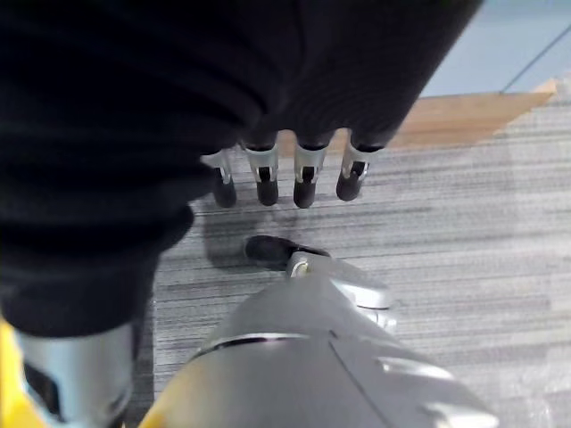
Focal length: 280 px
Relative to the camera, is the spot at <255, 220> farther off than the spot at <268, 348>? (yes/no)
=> yes
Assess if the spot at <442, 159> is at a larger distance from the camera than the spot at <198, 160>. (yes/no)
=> yes
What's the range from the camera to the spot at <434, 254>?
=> about 57 cm
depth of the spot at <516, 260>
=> about 57 cm
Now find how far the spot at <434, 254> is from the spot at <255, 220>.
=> about 37 cm
